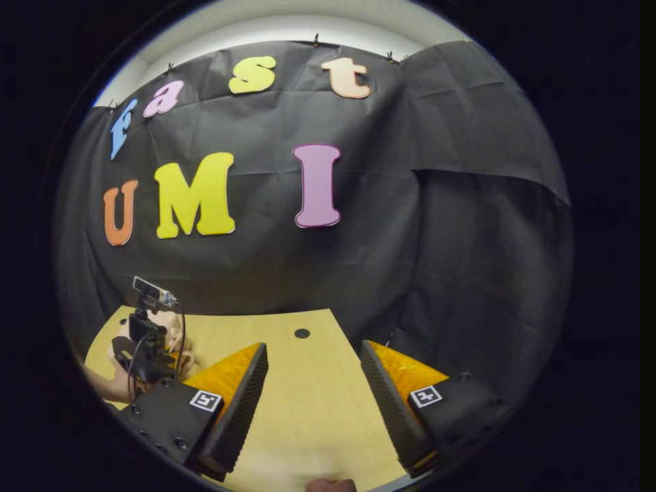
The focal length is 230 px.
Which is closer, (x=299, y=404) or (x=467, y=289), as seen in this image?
(x=299, y=404)

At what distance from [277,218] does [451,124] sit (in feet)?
2.44

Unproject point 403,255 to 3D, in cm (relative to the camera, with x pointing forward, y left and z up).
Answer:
(88.2, -30.9, -3.6)

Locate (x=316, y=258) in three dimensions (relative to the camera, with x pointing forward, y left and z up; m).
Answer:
(0.786, 0.041, -0.048)

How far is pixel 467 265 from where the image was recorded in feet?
2.25

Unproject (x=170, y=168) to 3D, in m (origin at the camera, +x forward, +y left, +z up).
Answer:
(0.591, 0.527, 0.323)

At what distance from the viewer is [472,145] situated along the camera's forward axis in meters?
0.57

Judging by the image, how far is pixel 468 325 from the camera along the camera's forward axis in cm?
66.6

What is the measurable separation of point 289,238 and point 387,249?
0.37 metres

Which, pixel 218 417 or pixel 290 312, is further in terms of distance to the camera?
pixel 290 312

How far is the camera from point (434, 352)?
2.568ft

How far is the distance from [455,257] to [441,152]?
43.7cm

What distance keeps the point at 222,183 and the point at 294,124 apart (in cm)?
32.7

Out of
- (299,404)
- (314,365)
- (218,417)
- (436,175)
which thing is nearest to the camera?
(218,417)

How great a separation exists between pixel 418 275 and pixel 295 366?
625 mm

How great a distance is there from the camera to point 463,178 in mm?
655

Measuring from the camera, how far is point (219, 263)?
0.71 metres

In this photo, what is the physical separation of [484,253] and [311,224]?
0.60 m

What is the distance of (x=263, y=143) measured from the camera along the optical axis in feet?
2.12

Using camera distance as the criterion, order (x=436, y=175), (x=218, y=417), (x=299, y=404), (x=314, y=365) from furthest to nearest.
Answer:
(x=436, y=175), (x=314, y=365), (x=299, y=404), (x=218, y=417)

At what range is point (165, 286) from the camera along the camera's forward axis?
0.68 m

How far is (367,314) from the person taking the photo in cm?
90.0

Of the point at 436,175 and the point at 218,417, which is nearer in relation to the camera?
the point at 218,417
